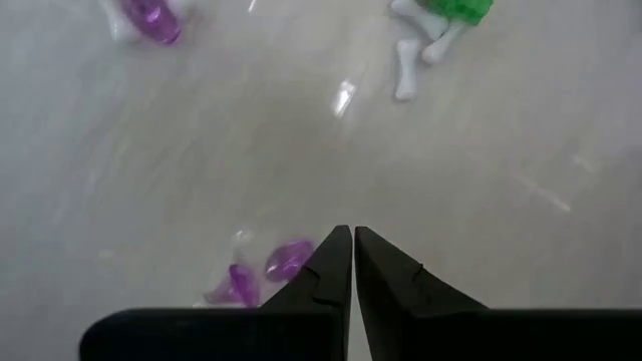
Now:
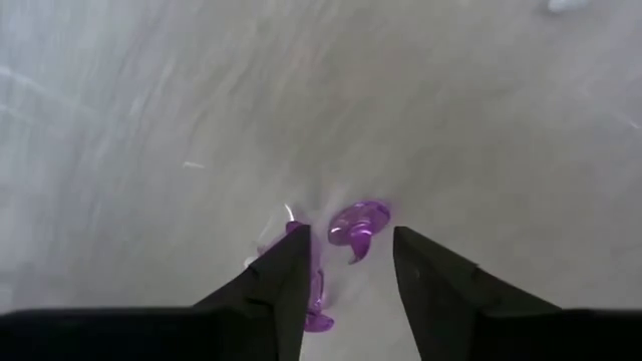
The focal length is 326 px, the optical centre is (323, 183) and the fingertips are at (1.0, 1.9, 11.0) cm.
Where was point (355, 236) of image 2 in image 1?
[287, 269]
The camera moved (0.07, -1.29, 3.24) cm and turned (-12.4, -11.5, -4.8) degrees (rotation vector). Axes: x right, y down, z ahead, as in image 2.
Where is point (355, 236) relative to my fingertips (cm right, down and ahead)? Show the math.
Same point in image 1: (287, 269)
Lens distortion: small
Without the rotation = (287, 269) rotated by (12.4, 11.5, 4.8) degrees = (349, 196)
Parallax in y = 196 - 236 = -40 px
Pixels from centre = 196 - 183 = 13 px
Depth = (focal length × move down - pixels from centre × move ahead) / parallax = (326 × (-1.29) - 13 × 3.24) / (-40) = (-420.54 - 42.12) / (-40) = -462.66 / (-40) = 11.6 cm
Right of the camera = (x - centre x) × depth / focal length = (355 - 323) × 11.6 / 326 = 1.1 cm
Down from the camera = (y - centre y) × depth / focal length = (236 - 183) × 11.6 / 326 = 1.9 cm
Offset = (right, down, depth) - fingertips = (1.1, 1.9, 11.6) - (1.0, 1.9, 11.0) = (0.1, 0.0, 0.6) cm
If I closed now, would that point be between the fingertips? maybe
